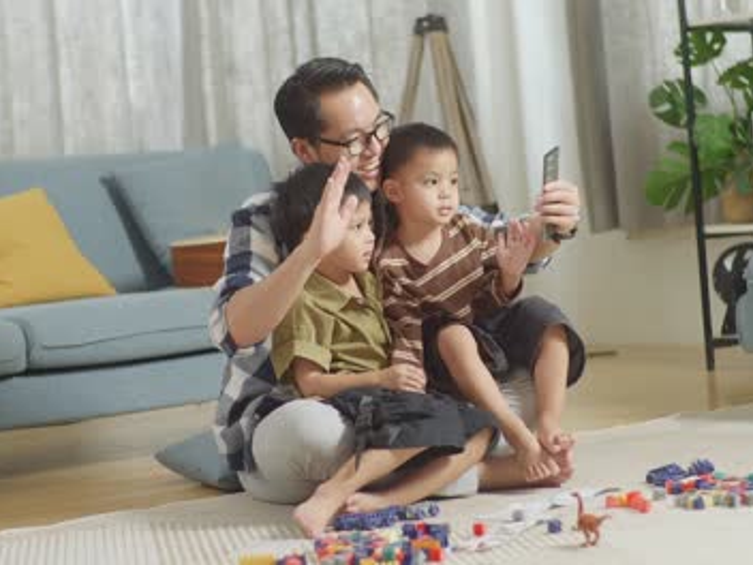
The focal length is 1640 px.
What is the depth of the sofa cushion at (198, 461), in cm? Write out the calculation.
Endpoints: (198, 432), (232, 492)
Real size: about 14.6 cm
Size in the image = sqrt((232 - 198)^2 + (492 - 432)^2) = 69 px
Distance = focal length * real size / size in the image = 1640 * 14.6 / 69 = 347.0 cm
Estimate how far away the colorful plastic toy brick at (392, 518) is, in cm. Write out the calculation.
Endpoints: (332, 525), (440, 510)
Real size: about 17.2 cm
Size in the image = sqrt((440 - 332)^2 + (525 - 510)^2) = 109 px
Distance = focal length * real size / size in the image = 1640 * 17.2 / 109 = 258.8 cm
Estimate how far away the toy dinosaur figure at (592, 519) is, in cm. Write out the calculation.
Endpoints: (581, 495), (585, 546)
Real size: about 7.1 cm
Size in the image = sqrt((585 - 581)^2 + (546 - 495)^2) = 51 px
Distance = focal length * real size / size in the image = 1640 * 7.1 / 51 = 228.3 cm
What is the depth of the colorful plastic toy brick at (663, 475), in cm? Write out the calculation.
Endpoints: (645, 482), (685, 468)
Real size: about 7.1 cm
Size in the image = sqrt((685 - 645)^2 + (482 - 468)^2) = 42 px
Distance = focal length * real size / size in the image = 1640 * 7.1 / 42 = 277.2 cm
